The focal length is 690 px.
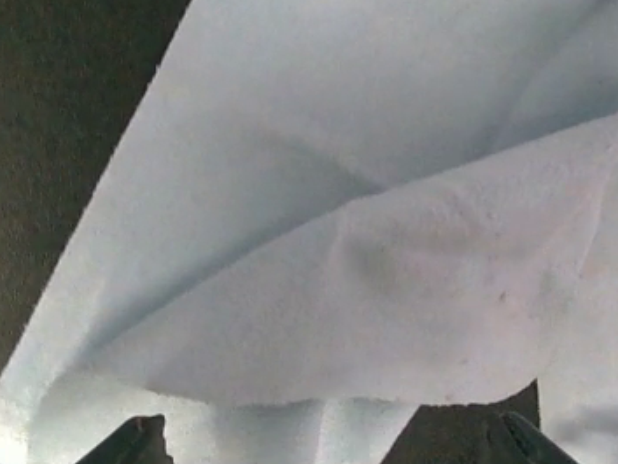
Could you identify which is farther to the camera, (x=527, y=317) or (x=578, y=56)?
(x=527, y=317)

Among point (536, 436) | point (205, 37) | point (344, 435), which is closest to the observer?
point (536, 436)

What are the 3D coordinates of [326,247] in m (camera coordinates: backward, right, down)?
(-0.097, 0.002, 0.002)

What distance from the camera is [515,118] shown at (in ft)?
0.382

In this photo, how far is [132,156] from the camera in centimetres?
10.5

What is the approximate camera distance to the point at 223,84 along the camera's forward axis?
105 millimetres

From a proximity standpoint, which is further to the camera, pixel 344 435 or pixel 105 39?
pixel 344 435

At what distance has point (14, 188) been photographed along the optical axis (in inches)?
4.00

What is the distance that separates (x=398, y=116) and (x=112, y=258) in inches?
2.05

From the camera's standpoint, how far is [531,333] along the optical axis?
0.435ft

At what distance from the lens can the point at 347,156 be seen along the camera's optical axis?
114 millimetres

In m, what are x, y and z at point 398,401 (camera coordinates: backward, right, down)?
(-0.122, 0.016, 0.030)

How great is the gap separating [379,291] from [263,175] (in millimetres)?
26

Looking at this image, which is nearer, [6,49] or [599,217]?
[6,49]

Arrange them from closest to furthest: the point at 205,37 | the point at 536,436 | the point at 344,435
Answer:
the point at 536,436
the point at 205,37
the point at 344,435

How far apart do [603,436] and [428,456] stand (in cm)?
4.0

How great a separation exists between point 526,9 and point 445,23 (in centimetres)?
1.3

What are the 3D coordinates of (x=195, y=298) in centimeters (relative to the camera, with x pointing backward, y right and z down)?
(-9.8, -1.6, 0.9)

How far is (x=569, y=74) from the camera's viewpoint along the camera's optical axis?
0.363 ft

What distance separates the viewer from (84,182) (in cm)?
10.4

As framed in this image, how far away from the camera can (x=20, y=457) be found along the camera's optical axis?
0.111m
